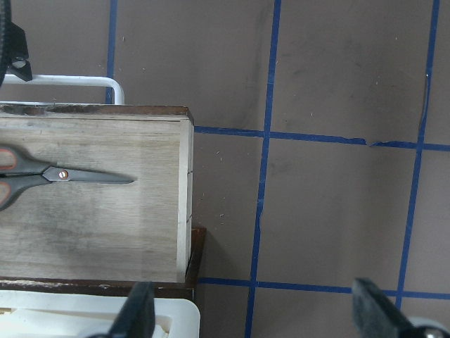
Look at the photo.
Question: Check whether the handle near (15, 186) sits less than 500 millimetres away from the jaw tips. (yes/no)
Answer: Yes.

